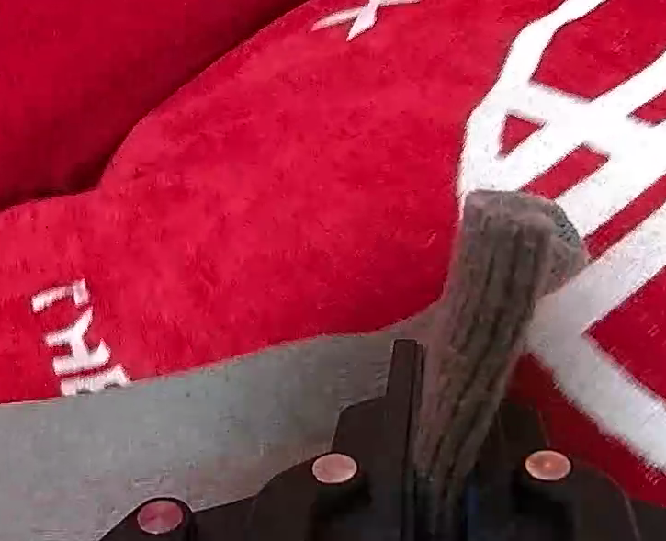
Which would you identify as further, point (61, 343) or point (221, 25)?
point (221, 25)

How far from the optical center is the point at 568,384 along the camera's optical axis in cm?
12.8

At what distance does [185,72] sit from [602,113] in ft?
0.877

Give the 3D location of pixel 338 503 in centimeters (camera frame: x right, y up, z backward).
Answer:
(0.0, -3.4, -7.8)

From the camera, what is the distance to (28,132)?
1.042 ft

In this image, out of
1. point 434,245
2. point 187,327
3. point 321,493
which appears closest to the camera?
point 321,493

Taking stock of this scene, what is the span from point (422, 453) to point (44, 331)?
232mm

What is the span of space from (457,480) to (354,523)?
1.8cm

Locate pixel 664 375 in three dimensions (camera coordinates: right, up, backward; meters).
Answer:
(0.078, -0.027, -0.118)

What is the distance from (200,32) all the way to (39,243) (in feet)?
0.537

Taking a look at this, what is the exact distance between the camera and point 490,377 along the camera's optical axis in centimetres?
7.6

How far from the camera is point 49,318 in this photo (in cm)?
26.0

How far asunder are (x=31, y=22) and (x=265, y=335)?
0.258m

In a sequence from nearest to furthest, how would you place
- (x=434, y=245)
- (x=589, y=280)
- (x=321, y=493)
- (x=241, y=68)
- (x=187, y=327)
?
(x=321, y=493) → (x=589, y=280) → (x=434, y=245) → (x=187, y=327) → (x=241, y=68)

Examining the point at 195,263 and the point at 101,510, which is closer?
the point at 101,510

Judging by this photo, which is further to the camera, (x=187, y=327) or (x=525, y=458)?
(x=187, y=327)

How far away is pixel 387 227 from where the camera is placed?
0.190 meters

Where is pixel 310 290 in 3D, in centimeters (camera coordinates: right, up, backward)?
(-0.8, -0.7, -19.1)

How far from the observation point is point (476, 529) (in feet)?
0.239

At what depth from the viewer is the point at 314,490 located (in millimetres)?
79

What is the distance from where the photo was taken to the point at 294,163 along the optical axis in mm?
239

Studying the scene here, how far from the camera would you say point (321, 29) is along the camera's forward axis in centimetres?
32.2

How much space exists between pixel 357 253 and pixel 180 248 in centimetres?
9.5
